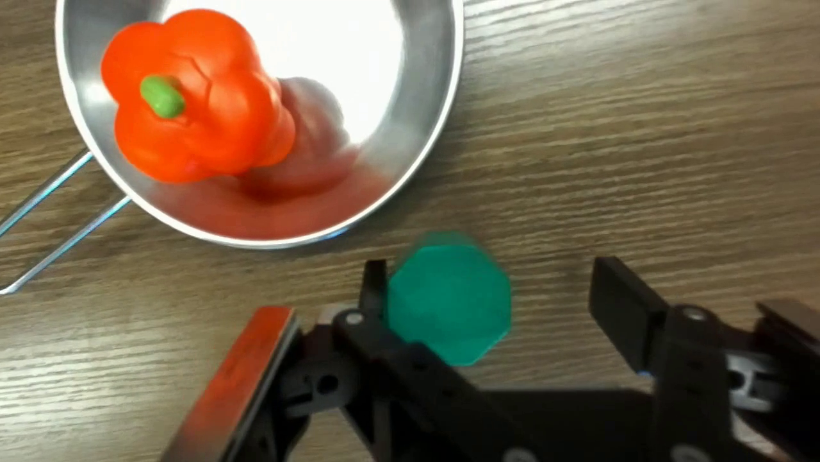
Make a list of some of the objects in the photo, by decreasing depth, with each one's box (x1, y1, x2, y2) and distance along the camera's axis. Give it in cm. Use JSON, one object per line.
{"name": "metal pan", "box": [0, 0, 464, 295], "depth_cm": 18.7}
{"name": "green octagonal block", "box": [386, 232, 511, 366], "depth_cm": 15.5}
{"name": "orange toy bell pepper", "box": [101, 10, 295, 183], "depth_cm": 12.7}

